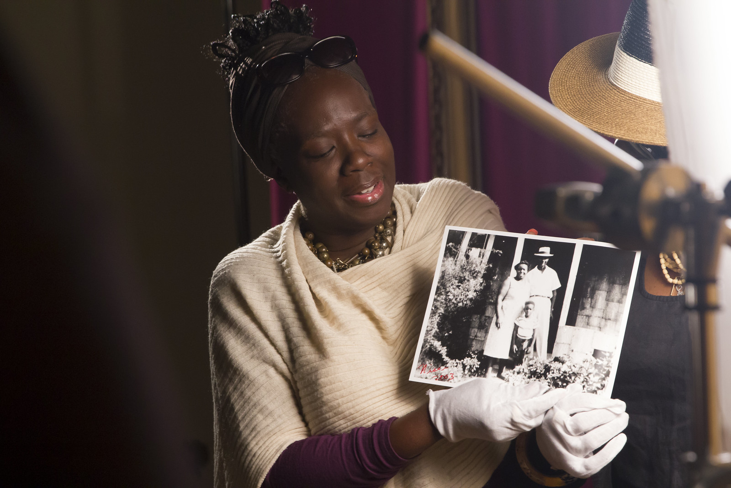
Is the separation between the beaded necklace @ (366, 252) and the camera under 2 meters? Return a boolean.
True
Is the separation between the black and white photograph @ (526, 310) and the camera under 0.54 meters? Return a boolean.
False
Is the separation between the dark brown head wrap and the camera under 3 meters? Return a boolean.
True
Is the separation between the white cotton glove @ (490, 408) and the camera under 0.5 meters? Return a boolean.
False
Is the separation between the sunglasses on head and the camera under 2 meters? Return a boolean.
True
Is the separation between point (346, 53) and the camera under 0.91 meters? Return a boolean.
False
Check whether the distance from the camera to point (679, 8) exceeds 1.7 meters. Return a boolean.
False
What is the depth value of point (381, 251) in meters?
1.37
